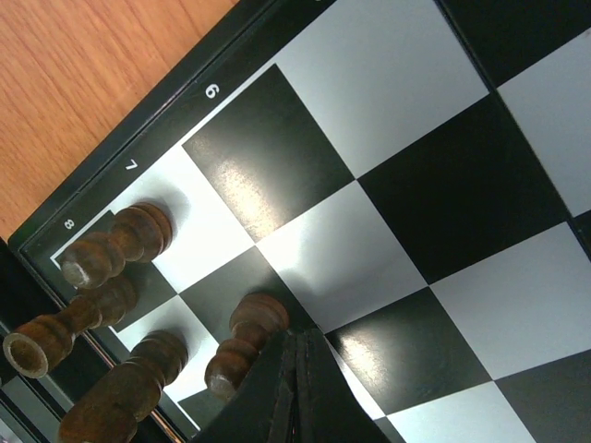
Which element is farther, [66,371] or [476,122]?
[66,371]

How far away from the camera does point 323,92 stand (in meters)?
0.08

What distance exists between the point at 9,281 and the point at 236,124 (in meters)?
0.17

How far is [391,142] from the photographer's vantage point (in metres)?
0.08

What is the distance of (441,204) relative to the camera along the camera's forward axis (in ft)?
0.27

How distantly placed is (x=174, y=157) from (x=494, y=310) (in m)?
0.09

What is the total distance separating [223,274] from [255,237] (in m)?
0.02

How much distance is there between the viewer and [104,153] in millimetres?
98

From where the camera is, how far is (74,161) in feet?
0.40

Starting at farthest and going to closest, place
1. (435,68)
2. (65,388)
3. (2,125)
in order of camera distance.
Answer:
(65,388) → (2,125) → (435,68)

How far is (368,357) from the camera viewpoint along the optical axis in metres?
0.10

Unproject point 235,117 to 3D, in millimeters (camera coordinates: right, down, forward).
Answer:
(-14, -25, 86)

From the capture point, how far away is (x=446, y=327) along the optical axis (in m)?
0.09

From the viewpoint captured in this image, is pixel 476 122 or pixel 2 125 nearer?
pixel 476 122

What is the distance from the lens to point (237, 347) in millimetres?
84

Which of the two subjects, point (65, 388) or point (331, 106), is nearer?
point (331, 106)

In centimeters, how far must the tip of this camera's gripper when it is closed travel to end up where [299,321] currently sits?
0.8

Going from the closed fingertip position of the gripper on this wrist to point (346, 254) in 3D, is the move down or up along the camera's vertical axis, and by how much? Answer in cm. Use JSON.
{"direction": "up", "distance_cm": 2.6}

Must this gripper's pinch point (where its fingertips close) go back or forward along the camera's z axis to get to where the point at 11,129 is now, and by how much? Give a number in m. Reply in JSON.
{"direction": "forward", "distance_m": 0.028}

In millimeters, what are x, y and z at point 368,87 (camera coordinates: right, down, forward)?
(15, -28, 76)

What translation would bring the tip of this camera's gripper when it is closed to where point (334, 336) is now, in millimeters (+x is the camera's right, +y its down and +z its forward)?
(10, -2, 4)

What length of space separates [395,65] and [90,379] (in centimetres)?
20.1

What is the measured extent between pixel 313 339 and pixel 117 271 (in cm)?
4.9

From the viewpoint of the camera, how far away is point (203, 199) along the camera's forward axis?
0.313 feet

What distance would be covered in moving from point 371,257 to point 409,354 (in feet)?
0.10

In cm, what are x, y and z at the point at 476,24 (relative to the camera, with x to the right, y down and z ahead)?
(3.4, -3.7, 6.8)

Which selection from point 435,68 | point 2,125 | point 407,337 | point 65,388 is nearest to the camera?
point 435,68
